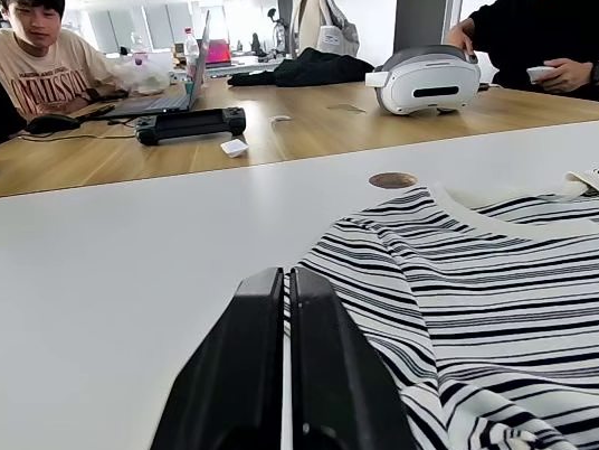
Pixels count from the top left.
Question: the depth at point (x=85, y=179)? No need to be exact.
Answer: It's 19 in away.

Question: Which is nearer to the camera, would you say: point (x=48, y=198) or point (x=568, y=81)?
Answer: Point (x=48, y=198), by the look of it.

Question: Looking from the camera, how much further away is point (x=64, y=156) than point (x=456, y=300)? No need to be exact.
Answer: Approximately 16 in.

